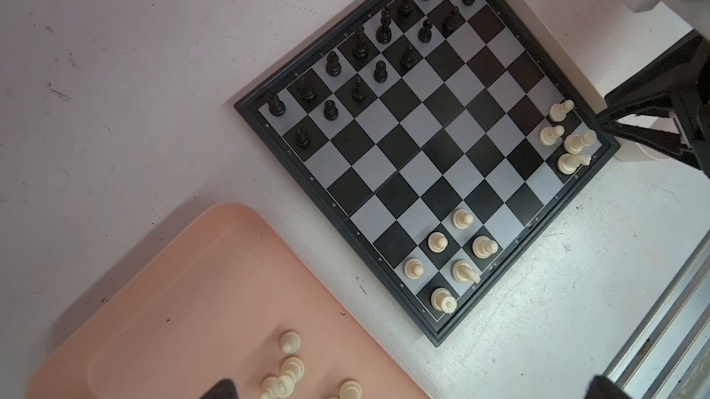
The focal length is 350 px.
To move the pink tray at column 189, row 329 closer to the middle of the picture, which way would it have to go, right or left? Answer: Right.
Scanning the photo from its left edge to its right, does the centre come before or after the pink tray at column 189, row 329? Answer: After.
